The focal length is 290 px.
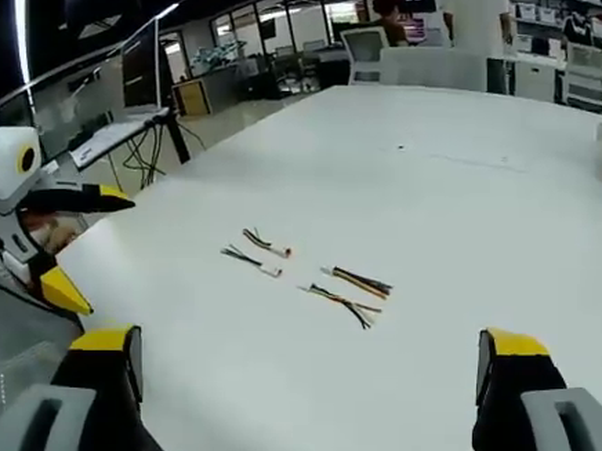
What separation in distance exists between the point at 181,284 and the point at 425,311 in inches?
11.19

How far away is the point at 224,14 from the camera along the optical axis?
4794 millimetres

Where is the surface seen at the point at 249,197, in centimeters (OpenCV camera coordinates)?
(-8.8, -4.7, 48.8)

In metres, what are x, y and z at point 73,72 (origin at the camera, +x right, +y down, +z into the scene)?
(-4.471, -2.868, 3.766)

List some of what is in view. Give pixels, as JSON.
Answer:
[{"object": "cables", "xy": [359, 280]}]

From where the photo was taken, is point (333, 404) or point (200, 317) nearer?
point (333, 404)

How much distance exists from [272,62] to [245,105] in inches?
40.55

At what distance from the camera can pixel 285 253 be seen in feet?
1.171

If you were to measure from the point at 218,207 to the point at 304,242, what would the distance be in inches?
7.51

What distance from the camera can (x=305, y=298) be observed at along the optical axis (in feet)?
0.967

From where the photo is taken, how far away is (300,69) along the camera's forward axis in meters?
4.686

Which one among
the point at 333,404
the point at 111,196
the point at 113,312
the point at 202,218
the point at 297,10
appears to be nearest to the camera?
the point at 333,404

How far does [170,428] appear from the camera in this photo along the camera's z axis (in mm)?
192

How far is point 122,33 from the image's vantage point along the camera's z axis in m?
3.945

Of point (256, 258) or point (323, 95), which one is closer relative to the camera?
point (256, 258)

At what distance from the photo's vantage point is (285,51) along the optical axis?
4922 mm

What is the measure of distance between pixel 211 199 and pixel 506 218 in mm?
478

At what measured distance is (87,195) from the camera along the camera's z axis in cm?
25.8
